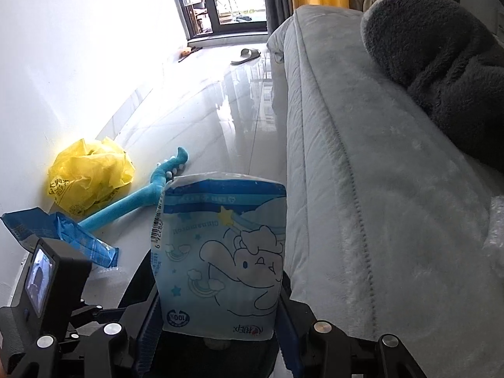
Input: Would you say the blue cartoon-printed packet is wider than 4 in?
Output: No
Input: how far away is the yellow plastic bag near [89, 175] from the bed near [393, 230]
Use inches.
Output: About 33.2 in
